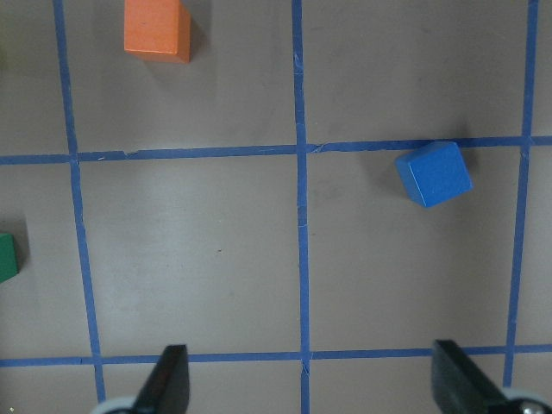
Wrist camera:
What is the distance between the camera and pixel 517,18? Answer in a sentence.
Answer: Pixel 517,18 sits 0.403 m from the camera.
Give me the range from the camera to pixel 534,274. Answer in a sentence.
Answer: Looking through the camera, pixel 534,274 is about 0.448 m away.
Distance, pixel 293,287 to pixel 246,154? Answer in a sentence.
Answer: The distance from pixel 293,287 to pixel 246,154 is 0.158 m.
